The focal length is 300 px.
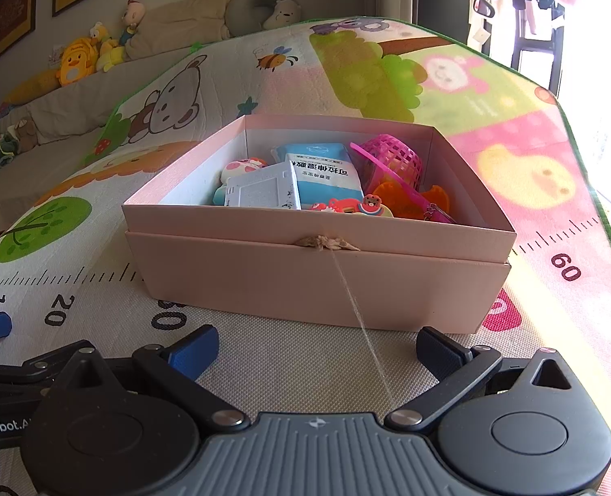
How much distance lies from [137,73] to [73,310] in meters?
1.264

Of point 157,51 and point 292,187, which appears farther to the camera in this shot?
point 157,51

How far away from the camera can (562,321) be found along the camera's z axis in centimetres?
15.0

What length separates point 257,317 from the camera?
0.554 ft

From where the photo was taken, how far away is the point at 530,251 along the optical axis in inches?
8.26

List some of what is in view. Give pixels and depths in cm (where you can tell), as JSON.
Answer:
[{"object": "white card", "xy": [264, 190], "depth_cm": 19.1}, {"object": "cartoon play mat", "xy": [528, 154], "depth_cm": 29.5}, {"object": "blue wipes packet", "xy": [325, 174], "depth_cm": 22.5}, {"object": "pink mesh basket", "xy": [394, 158]}]

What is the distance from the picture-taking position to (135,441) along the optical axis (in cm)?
4.3

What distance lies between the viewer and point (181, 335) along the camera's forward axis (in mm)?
157

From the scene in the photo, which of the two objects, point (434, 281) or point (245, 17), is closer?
point (434, 281)

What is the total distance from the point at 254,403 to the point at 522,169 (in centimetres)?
36.3

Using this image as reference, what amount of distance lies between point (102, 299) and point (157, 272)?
64mm

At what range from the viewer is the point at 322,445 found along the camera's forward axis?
0.048 m

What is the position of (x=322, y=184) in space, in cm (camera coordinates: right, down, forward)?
(1.2, -4.6, 21.7)

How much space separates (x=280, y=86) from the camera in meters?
0.470

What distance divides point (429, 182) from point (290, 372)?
0.211m

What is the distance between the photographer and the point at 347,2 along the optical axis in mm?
980

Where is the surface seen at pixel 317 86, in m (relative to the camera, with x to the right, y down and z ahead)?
(0.018, -0.267, 0.448)
